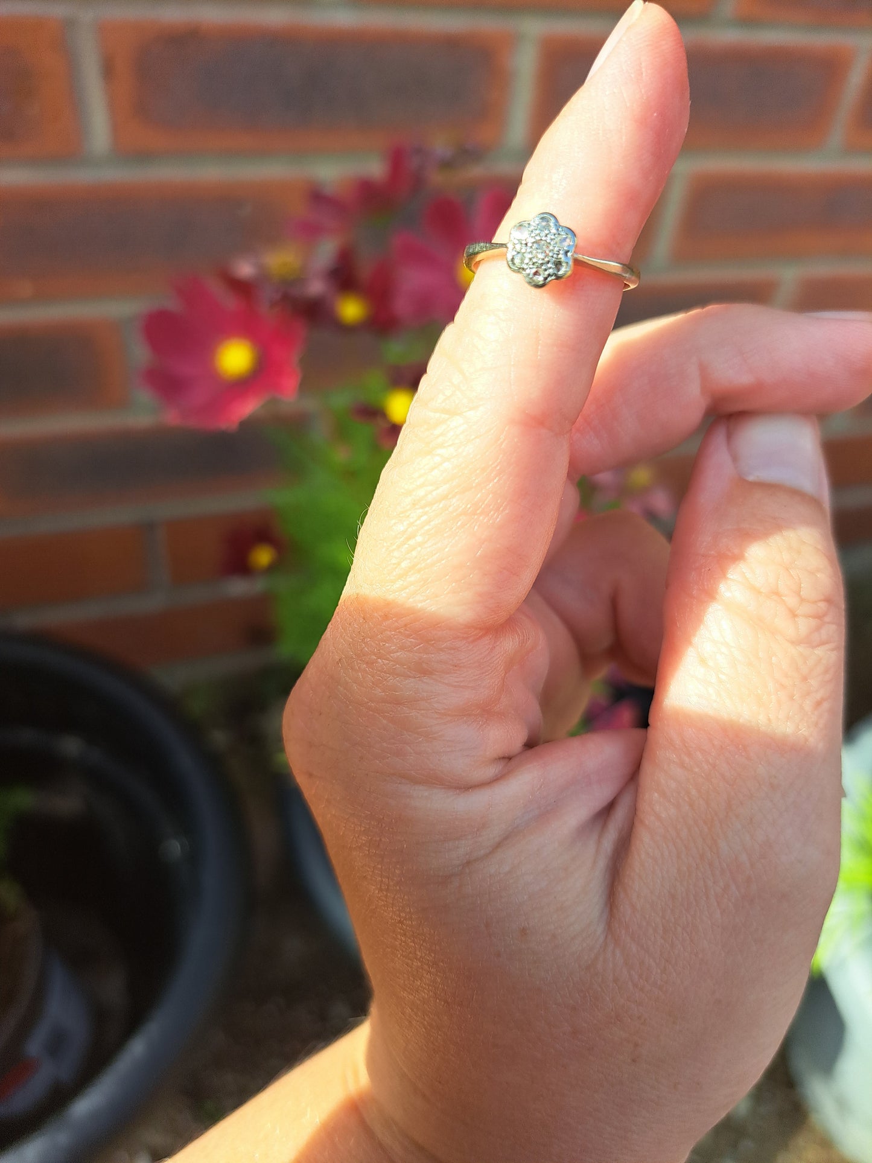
How far back from the lens is the red brick at x=300, y=87? Use a full sentence.
Answer: From the viewpoint of this photo, the red brick at x=300, y=87 is 0.665m away.
What would the red brick at x=300, y=87 measure tip to tip? Use a full sentence.
Answer: The overall length of the red brick at x=300, y=87 works out to 0.213m.
